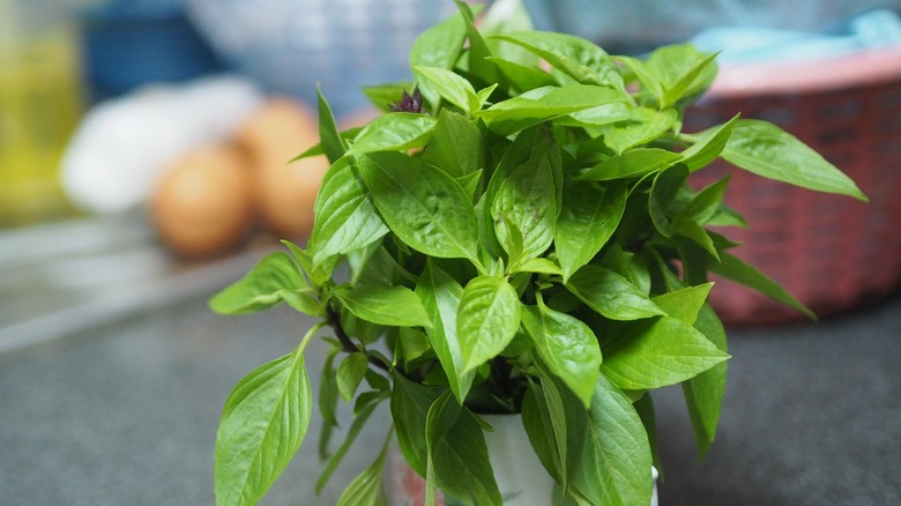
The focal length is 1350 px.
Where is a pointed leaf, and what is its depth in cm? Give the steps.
Position in the image: (784, 158)
Endpoints: (731, 135), (865, 195)
Span in pixels = √((865 - 731)² + (195 - 135)²) = 147 px
Real span ≈ 3.4 cm
Depth = focal length · real span / span in pixels = 1350 · 3.4 / 147 = 31.2 cm
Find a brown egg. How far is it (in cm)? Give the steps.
Position in the image: (276, 169)
Endpoints: (276, 97), (291, 238)
Span in pixels = √((291 - 276)² + (238 - 97)²) = 142 px
Real span ≈ 6.2 cm
Depth = focal length · real span / span in pixels = 1350 · 6.2 / 142 = 58.9 cm
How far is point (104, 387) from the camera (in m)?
0.49
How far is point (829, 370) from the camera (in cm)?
45.3
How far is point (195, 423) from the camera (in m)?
0.46
